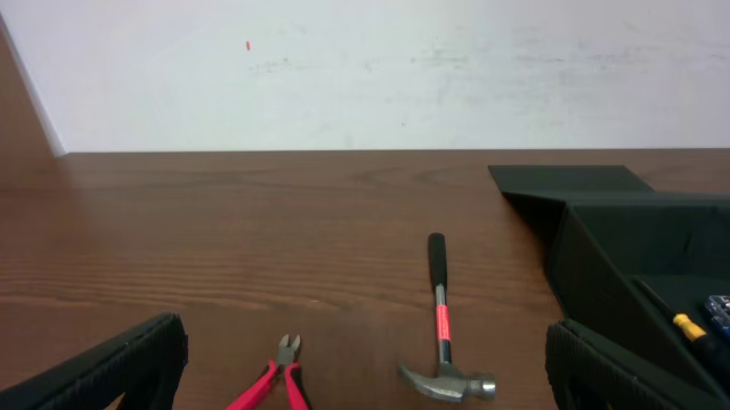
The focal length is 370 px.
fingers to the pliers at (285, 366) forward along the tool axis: 4.6 in
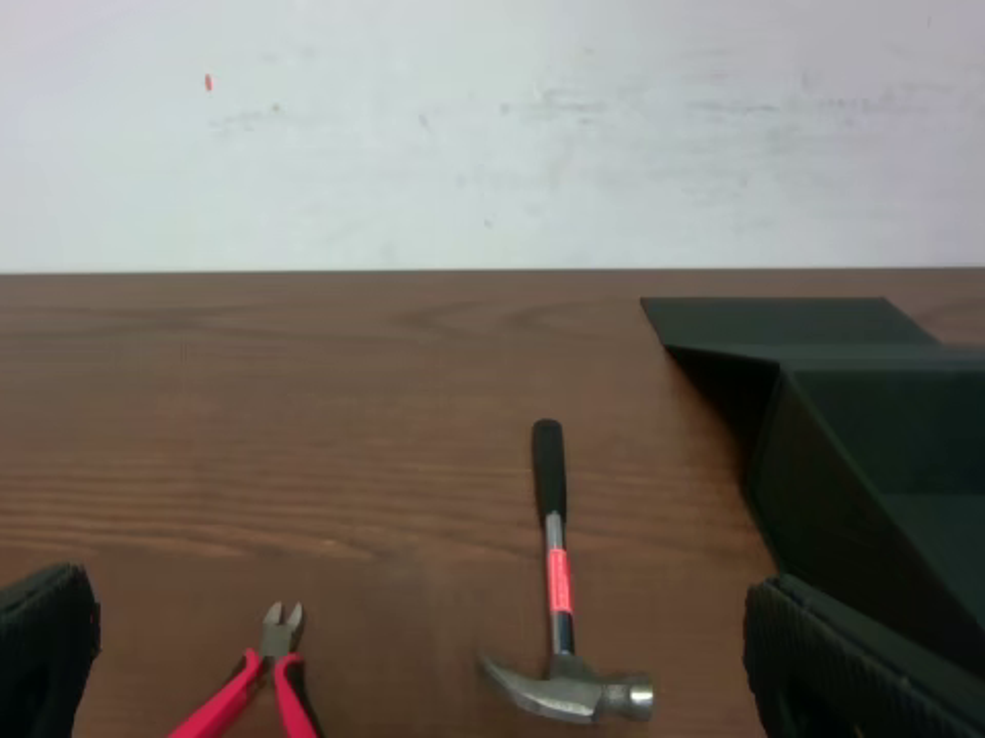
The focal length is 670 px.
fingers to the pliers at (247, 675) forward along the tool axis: 4.2 in
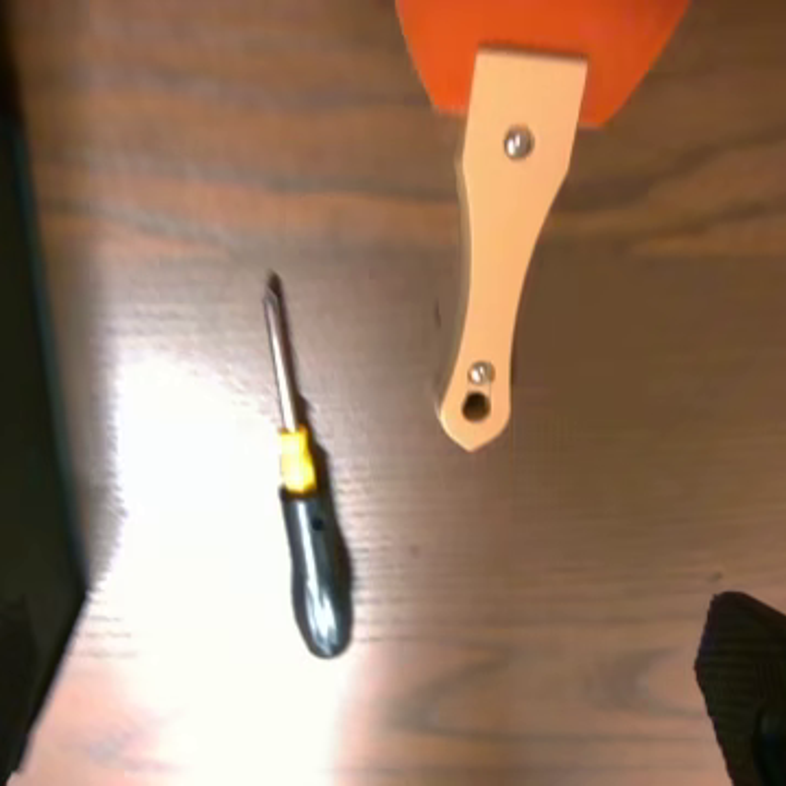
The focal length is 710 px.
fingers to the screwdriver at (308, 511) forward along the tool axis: 5.5 in
